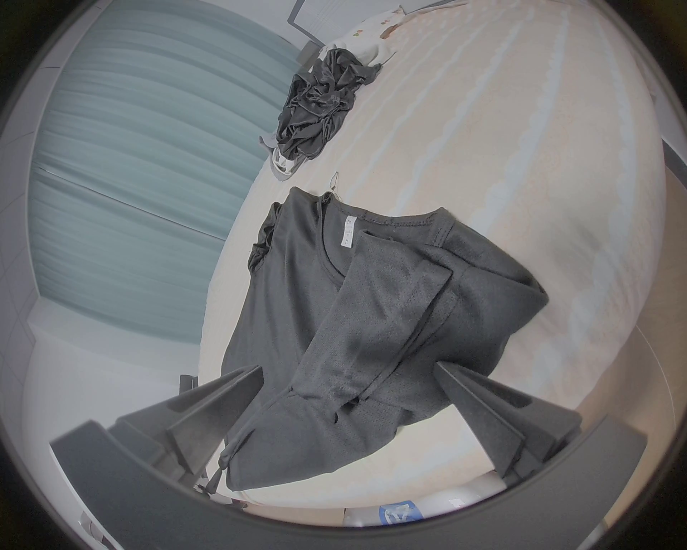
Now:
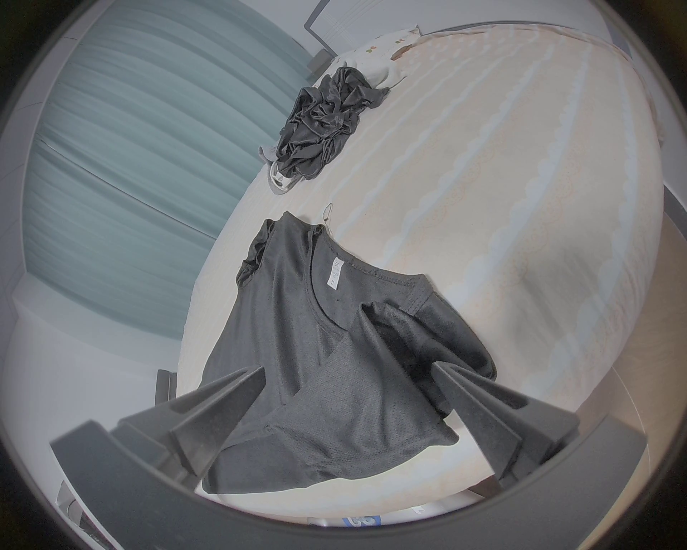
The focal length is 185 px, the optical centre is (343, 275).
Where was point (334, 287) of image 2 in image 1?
[348, 246]
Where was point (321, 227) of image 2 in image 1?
[329, 194]
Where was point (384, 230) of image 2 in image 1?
[395, 180]
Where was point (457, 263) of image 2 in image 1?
[476, 193]
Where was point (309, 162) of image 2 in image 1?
[310, 142]
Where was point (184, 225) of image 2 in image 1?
[192, 231]
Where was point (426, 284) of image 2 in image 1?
[447, 214]
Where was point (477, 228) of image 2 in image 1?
[489, 159]
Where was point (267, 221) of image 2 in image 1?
[275, 205]
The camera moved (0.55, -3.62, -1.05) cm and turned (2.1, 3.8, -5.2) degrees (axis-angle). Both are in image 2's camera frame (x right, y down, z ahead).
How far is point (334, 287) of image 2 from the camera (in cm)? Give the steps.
Same point in image 1: (348, 246)
Lens distortion: small
With the camera's turn undone = (348, 246) rotated by (-2.1, -3.8, 5.2) degrees = (338, 253)
Parallax in y = 253 - 287 = -34 px
Pixels from centre = 253 - 275 = -22 px
Depth = (focal length × move down - pixels from centre × move ahead) / parallax = (185 × (-3.62) - (-22) × (-1.05)) / (-34) = (-669.7 - 23.1) / (-34) = -692.8 / (-34) = 20.4 cm
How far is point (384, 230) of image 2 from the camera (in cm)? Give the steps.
Same point in image 1: (395, 180)
Lens distortion: too large to triangulate
Estimated depth ≈ 18.3 cm
